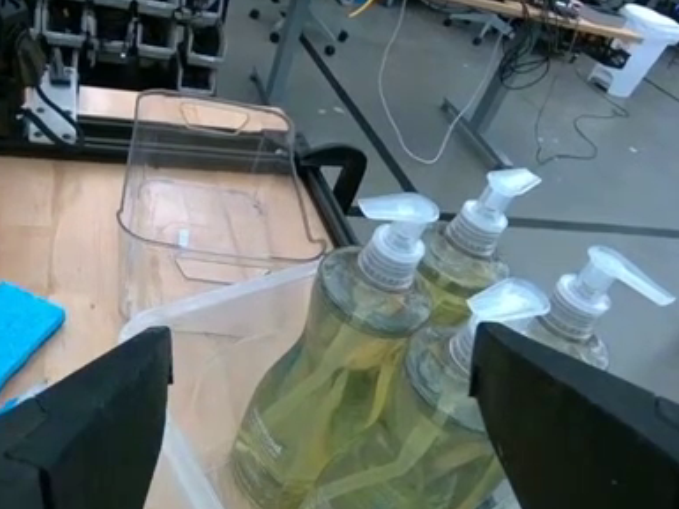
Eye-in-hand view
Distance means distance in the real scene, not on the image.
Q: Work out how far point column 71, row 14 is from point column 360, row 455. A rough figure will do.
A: That's roughly 2.2 m.
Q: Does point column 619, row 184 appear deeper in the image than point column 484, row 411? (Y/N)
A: Y
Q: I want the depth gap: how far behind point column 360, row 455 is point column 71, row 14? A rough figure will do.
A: By about 1.7 m.
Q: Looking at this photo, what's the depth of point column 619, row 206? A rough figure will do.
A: 3.2 m.
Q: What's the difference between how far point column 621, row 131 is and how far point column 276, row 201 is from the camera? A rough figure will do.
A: Around 3.5 m deeper.
